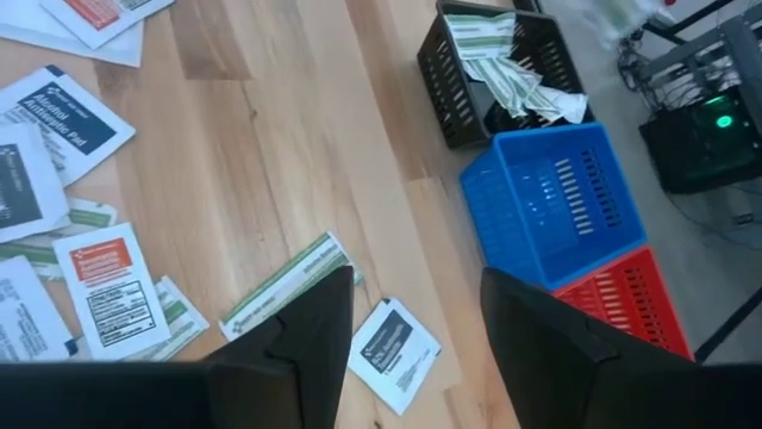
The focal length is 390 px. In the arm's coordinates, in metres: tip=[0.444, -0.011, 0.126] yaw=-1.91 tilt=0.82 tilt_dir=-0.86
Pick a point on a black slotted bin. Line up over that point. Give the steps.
Black slotted bin: at (472, 120)
Going straight down, the gripper lands at: (287, 314)
Offset right in the image ~ 0.111 m
Offset up in the image ~ 0.138 m
Image right, in the arm's axes = (cos(yaw), sin(yaw)) = (cos(-1.91), sin(-1.91)) = (-0.333, -0.943)
Image up, in the arm's axes = (-sin(yaw), cos(yaw)) = (0.943, -0.333)
Move = offset right * image right + offset up * image up = 0.111 * (-0.333, -0.943) + 0.138 * (0.943, -0.333) = (0.093, -0.151) m
Goal = tip + move = (0.444, -0.011) + (0.093, -0.151) = (0.537, -0.162) m
Length of the move = sqrt(0.093**2 + (-0.151)**2) = 0.177 m
Lined up already (within 0.02 m)? 0.177 >= 0.02, so no
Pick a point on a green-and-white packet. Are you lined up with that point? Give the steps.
Green-and-white packet: at (322, 257)
Going straight down, the gripper lands at: (287, 314)
Offset right in the image ~ 0.019 m
Offset up in the image ~ 0.035 m
Image right, in the arm's axes = (cos(yaw), sin(yaw)) = (cos(-1.91), sin(-1.91)) = (-0.333, -0.943)
Image up, in the arm's axes = (-sin(yaw), cos(yaw)) = (0.943, -0.333)
Move = offset right * image right + offset up * image up = 0.019 * (-0.333, -0.943) + 0.035 * (0.943, -0.333) = (0.027, -0.030) m
Goal = tip + move = (0.444, -0.011) + (0.027, -0.030) = (0.471, -0.041) m
Length of the move = sqrt(0.027**2 + (-0.030)**2) = 0.040 m
Lined up (within 0.02 m)? 0.040 >= 0.02, so no
